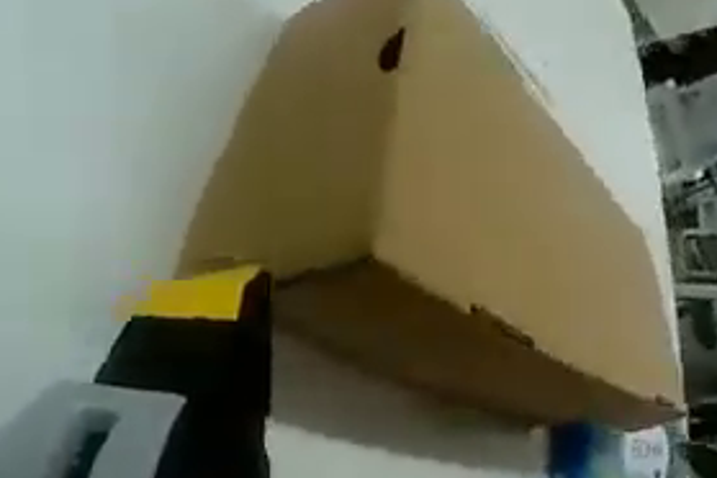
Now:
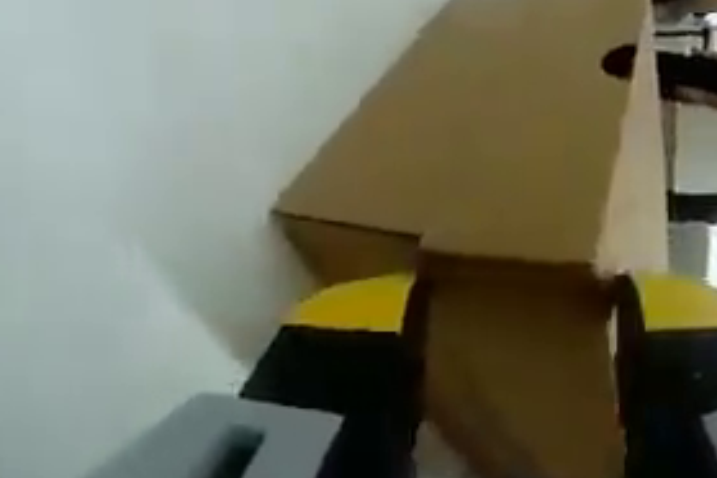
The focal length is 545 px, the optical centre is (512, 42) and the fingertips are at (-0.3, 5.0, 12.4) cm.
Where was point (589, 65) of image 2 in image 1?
[370, 65]
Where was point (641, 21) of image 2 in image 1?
[412, 1]
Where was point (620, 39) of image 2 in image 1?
[391, 30]
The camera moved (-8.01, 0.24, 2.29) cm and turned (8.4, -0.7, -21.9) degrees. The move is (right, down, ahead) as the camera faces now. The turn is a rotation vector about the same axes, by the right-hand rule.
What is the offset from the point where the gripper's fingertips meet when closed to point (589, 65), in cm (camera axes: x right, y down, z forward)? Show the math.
Same point in image 1: (370, 65)
Lens distortion: small
Without the rotation = (370, 65) rotated by (-8.4, 0.7, 21.9) degrees = (362, 90)
Disparity in x = 362 - 589 = -227 px
Pixels from centre = 362 - 512 = -150 px
Depth = (focal length * move right - pixels from centre * move ahead) / disparity = (545 * (-8.01) - (-150) * 2.29) / (-227) = (-4365.45 - (-343.5)) / (-227) = -4021.95 / (-227) = 17.7 cm
Right of the camera = (x - centre x) * depth / focal length = (589 - 512) * 17.7 / 545 = 2.5 cm
Down from the camera = (y - centre y) * depth / focal length = (65 - 42) * 17.7 / 545 = 0.7 cm
From the fingertips = (right, down, depth) - fingertips = (2.5, 0.7, 17.7) - (-0.3, 5.0, 12.4) = (2.8, -4.3, 5.3) cm
Between the fingers? no
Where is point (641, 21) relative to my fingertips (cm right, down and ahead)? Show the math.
Same point in image 1: (412, 1)
Lens distortion: small
Without the rotation = (412, 1) rotated by (-8.4, 0.7, 21.9) degrees = (427, 46)
Disparity in x = 427 - 641 = -214 px
Pixels from centre = 427 - 512 = -85 px
Depth = (focal length * move right - pixels from centre * move ahead) / disparity = (545 * (-8.01) - (-85) * 2.29) / (-214) = (-4365.45 - (-194.65)) / (-214) = -4170.8 / (-214) = 19.5 cm
Right of the camera = (x - centre x) * depth / focal length = (641 - 512) * 19.5 / 545 = 4.6 cm
Down from the camera = (y - centre y) * depth / focal length = (21 - 42) * 19.5 / 545 = -0.8 cm
From the fingertips = (right, down, depth) - fingertips = (4.6, -0.8, 19.5) - (-0.3, 5.0, 12.4) = (4.9, -5.8, 7.1) cm
Between the fingers? no
